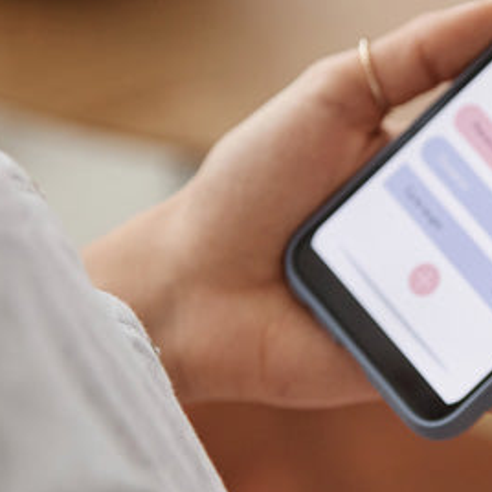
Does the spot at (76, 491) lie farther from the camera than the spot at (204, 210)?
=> No
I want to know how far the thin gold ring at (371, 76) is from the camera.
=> ~611 millimeters
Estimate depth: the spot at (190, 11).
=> ~691 millimeters
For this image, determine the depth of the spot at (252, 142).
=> ~614 millimeters
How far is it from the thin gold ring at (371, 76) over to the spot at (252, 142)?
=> ~37 millimeters
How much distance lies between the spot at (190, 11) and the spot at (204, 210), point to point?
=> ~97 millimeters
